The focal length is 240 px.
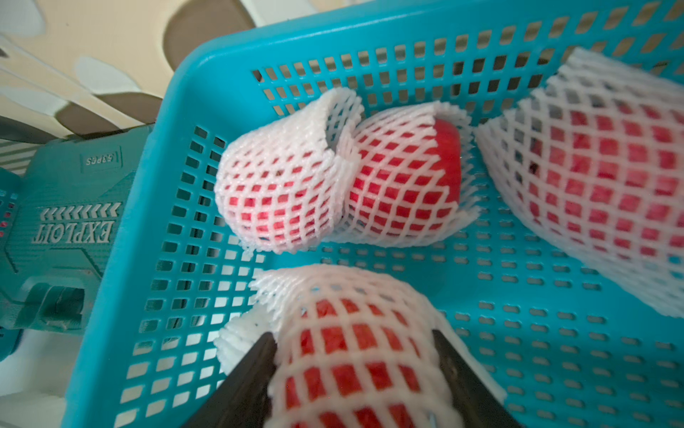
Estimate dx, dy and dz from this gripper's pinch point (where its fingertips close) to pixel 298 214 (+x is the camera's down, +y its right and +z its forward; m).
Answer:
(-0.049, -0.026, 0.029)

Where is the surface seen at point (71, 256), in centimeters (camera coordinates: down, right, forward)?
(4.0, -25.3, 21.8)

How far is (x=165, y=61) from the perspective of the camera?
0.20 m

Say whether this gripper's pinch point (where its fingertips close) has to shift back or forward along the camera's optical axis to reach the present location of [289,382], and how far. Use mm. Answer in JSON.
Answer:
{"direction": "back", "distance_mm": 23}

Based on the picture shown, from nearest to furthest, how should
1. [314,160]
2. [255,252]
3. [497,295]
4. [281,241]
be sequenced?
[314,160] < [281,241] < [497,295] < [255,252]

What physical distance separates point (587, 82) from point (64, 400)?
0.28 meters

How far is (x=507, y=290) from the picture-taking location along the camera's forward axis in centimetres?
16.5

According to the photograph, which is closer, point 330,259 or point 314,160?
point 314,160

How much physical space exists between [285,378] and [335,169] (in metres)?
0.08

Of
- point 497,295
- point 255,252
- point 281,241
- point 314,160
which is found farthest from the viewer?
point 255,252

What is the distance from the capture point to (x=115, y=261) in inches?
5.00

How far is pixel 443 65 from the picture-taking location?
142 millimetres

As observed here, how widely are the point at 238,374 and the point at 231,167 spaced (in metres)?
0.09

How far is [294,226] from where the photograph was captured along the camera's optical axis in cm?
12.8

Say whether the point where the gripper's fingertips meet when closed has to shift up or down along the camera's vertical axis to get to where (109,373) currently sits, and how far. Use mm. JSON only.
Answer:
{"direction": "down", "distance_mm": 23}

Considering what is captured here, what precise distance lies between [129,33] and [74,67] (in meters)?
0.07

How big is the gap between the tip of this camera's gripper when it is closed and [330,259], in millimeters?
110

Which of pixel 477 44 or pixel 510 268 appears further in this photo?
pixel 510 268

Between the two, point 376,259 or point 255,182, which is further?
point 376,259

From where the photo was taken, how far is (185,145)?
15.0cm

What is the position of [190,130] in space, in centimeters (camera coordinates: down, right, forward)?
(-4.7, -10.1, 15.3)

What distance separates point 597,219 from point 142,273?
233 mm

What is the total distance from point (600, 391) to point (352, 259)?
0.17 meters

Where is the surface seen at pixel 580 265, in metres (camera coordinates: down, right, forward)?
(0.034, 0.153, 0.158)

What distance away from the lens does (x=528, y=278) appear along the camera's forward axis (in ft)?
0.54

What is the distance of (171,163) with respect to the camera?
14.4cm

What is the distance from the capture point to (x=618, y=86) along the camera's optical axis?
0.11 m
